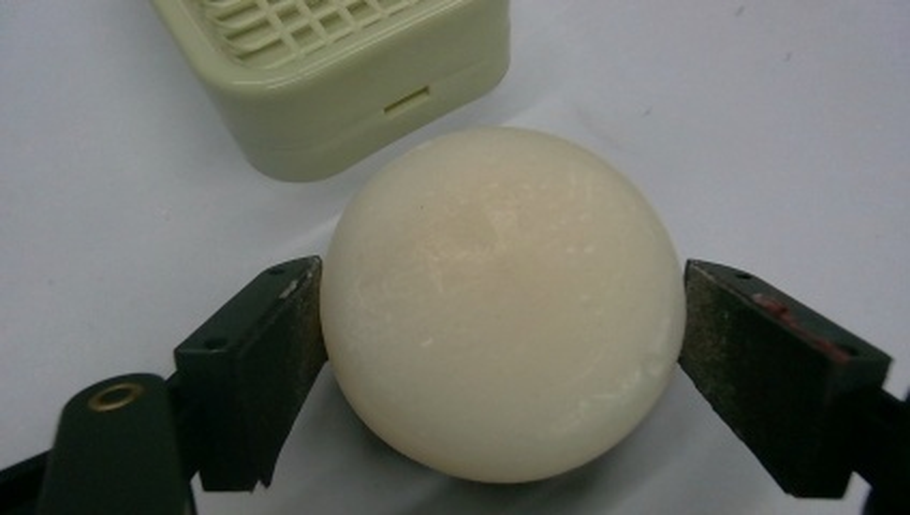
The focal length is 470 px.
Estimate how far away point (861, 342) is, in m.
0.062
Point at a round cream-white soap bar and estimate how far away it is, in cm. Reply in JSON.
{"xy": [503, 305], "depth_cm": 7.2}
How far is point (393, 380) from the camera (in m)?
0.071
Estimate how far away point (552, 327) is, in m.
0.071
